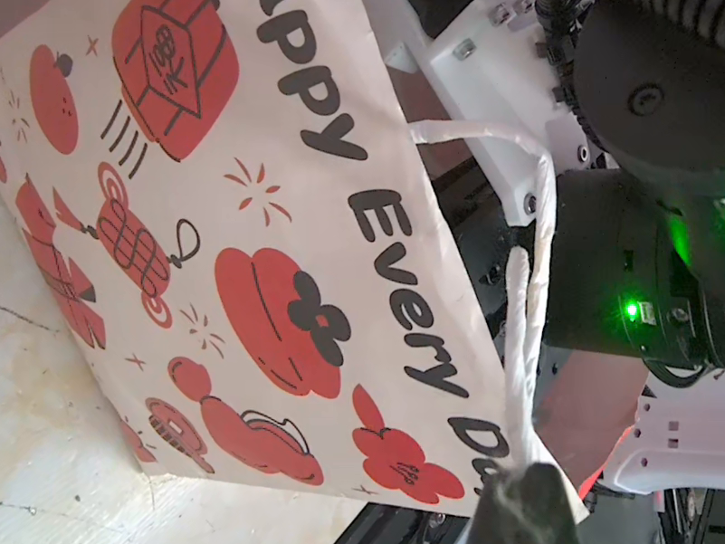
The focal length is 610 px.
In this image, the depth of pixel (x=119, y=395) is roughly 0.339 m.
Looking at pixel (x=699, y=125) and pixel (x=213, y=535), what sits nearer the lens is pixel (x=699, y=125).
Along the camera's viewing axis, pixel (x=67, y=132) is 0.251 m out.
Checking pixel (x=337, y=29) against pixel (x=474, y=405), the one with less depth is pixel (x=337, y=29).
